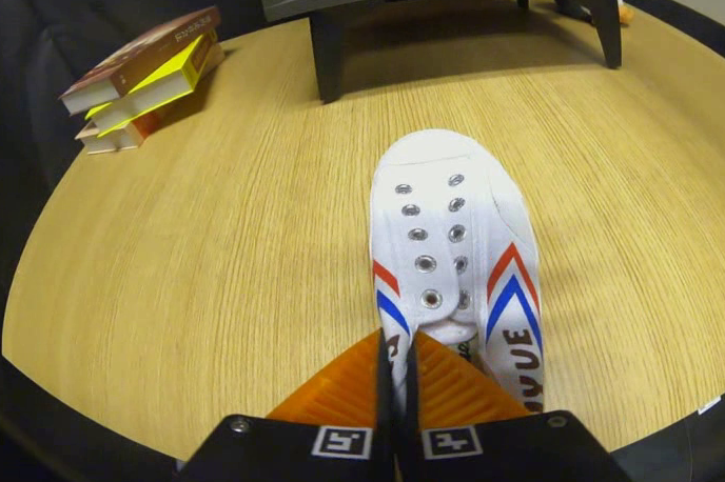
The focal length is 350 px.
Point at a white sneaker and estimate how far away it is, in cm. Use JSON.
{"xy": [487, 287], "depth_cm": 14.4}
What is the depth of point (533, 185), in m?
0.23
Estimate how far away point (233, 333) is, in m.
0.18
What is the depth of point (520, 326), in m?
0.13
